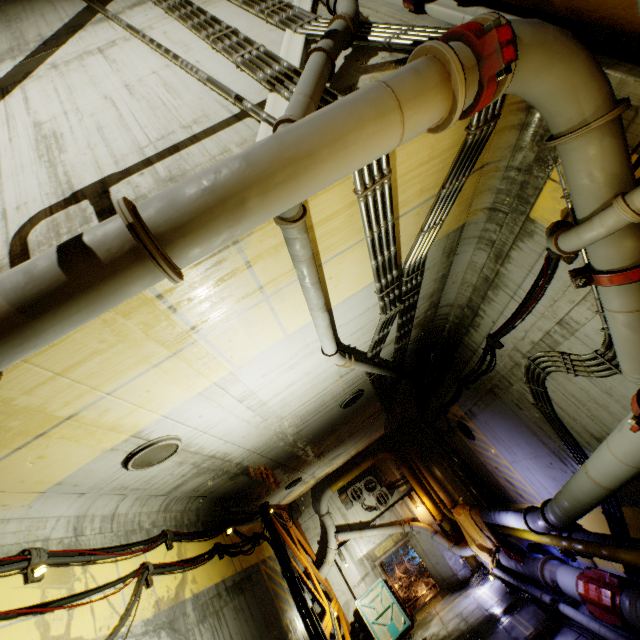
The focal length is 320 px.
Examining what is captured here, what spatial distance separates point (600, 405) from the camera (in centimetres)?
557

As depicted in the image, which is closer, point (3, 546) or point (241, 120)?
point (241, 120)

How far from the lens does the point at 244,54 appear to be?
13.1 ft

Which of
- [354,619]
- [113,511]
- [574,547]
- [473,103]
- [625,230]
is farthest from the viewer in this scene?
[354,619]

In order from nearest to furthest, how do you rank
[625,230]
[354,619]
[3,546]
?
1. [625,230]
2. [3,546]
3. [354,619]

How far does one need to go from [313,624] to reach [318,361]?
436 inches

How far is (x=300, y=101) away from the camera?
2805 mm

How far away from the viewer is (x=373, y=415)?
12.9m

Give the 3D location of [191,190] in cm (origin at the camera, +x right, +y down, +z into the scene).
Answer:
(-84, -84, 208)

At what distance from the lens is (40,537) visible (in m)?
4.29

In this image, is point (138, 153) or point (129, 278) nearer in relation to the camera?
point (129, 278)

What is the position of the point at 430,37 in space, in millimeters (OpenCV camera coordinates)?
(1209, -3092, 3502)

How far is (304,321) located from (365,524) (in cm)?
1620

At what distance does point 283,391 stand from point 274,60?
5.09 m

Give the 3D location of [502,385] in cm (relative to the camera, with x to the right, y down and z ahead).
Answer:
(453, 162, 794)

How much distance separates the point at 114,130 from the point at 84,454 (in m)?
4.07

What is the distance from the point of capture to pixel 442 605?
45.9 ft

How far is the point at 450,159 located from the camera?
12.9 ft

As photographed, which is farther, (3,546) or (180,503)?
(180,503)

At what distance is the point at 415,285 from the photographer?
18.9 ft

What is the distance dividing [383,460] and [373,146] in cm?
1844

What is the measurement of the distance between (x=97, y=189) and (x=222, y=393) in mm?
3096

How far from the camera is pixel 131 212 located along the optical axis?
1.99 meters
